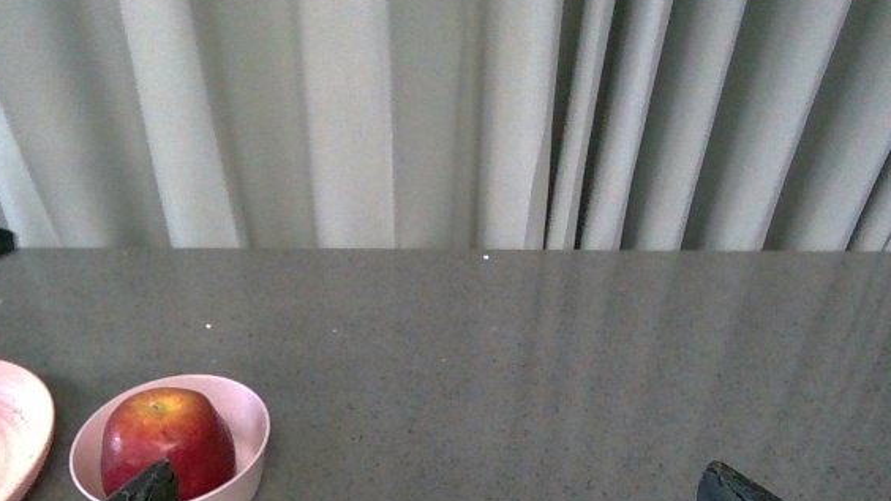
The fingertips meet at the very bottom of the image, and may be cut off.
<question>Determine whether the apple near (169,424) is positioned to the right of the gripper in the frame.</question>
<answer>No</answer>
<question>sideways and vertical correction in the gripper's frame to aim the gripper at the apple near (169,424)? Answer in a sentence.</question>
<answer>In the gripper's own frame, pointing the fingers straight at the apple near (169,424) calls for a shift of 13.2 centimeters to the left and 15.3 centimeters down.</answer>
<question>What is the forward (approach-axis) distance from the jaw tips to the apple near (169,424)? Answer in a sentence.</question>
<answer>Along the tool axis, the apple near (169,424) sits beyond the tool tip by 21.0 centimeters.</answer>
